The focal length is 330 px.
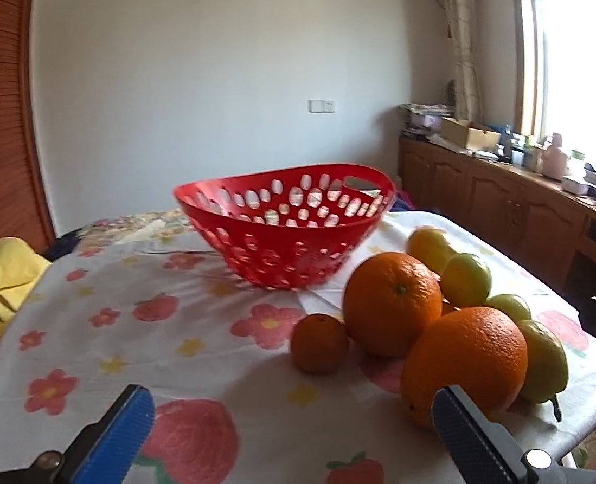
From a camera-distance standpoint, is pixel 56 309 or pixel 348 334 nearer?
pixel 348 334

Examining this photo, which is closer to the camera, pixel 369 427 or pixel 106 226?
pixel 369 427

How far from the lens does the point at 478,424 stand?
71 millimetres

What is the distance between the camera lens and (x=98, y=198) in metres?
1.959

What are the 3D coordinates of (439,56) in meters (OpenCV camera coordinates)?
(1.035, -1.436, 2.058)

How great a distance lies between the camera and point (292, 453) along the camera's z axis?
172 mm

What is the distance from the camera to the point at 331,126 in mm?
2155

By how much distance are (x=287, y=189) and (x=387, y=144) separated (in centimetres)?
204.3

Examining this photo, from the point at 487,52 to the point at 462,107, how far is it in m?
0.455

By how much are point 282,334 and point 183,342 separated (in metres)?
0.087

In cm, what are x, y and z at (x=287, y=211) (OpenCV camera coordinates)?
(-1.4, -4.3, 46.9)

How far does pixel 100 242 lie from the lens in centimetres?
108.3

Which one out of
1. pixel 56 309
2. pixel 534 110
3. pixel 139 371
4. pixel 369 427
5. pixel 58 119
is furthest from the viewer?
pixel 58 119

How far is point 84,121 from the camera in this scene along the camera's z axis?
172.7 centimetres

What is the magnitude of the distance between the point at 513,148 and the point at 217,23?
187.4 centimetres

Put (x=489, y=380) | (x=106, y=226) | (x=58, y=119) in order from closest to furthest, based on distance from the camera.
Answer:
1. (x=489, y=380)
2. (x=106, y=226)
3. (x=58, y=119)

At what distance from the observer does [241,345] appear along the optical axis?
26.5 centimetres

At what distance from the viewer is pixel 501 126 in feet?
5.654

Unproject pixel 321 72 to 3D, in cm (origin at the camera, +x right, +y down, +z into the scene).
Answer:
(15.5, -112.6, 198.8)

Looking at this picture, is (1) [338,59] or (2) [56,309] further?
(1) [338,59]

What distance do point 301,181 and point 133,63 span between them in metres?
1.894

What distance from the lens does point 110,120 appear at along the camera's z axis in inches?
70.06

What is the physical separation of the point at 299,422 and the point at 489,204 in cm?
165.9
